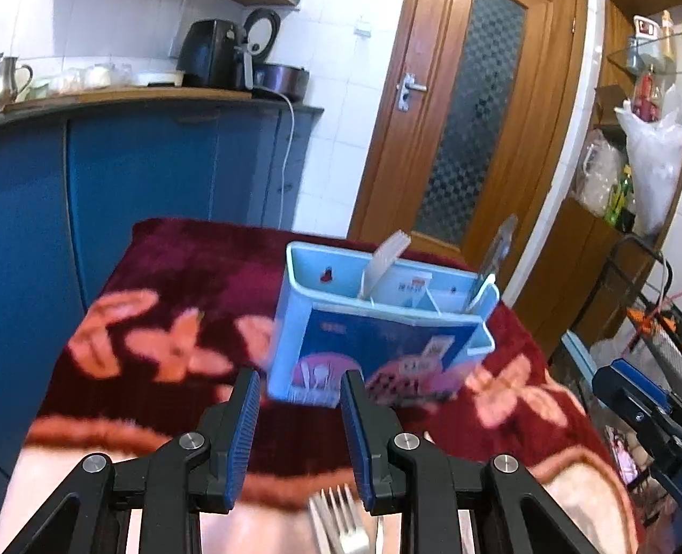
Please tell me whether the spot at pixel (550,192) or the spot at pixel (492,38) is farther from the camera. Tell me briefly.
Farther: the spot at pixel (550,192)
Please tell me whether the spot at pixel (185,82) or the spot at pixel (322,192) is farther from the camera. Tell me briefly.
Farther: the spot at pixel (322,192)
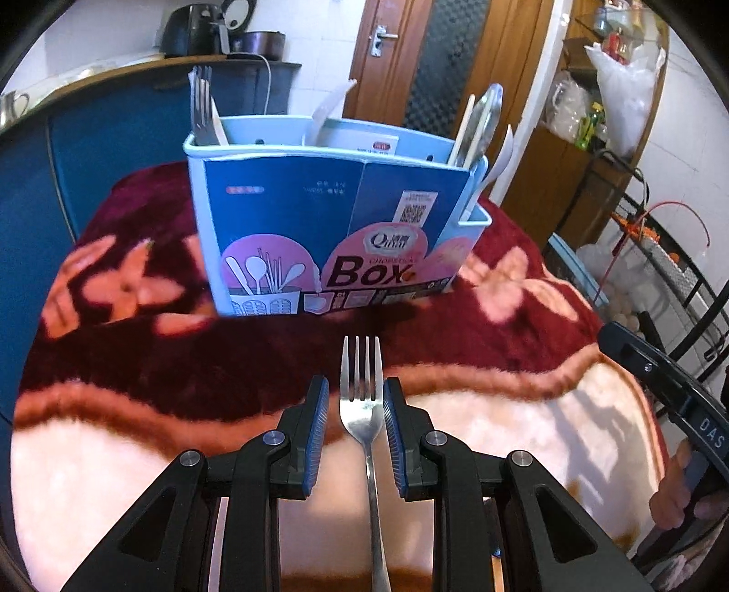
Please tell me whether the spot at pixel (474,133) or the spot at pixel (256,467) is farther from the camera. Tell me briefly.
Farther: the spot at pixel (474,133)
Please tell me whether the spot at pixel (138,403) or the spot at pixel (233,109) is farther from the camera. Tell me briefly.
Farther: the spot at pixel (233,109)
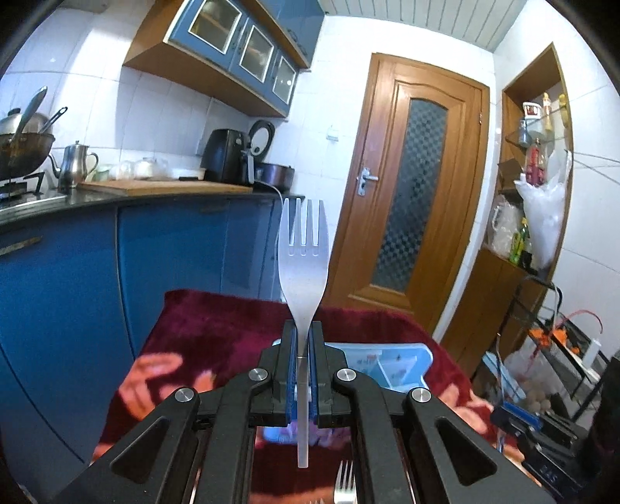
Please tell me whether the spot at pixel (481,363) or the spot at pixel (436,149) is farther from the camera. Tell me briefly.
Farther: the spot at pixel (436,149)
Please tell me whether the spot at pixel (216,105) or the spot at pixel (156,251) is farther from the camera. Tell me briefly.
Farther: the spot at pixel (216,105)
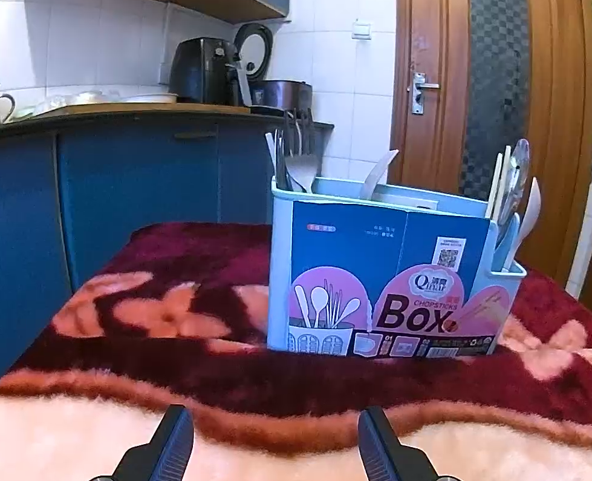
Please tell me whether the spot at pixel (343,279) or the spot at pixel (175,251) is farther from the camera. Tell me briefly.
Farther: the spot at pixel (175,251)
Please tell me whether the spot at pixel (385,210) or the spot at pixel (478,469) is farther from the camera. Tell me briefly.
Farther: the spot at pixel (385,210)
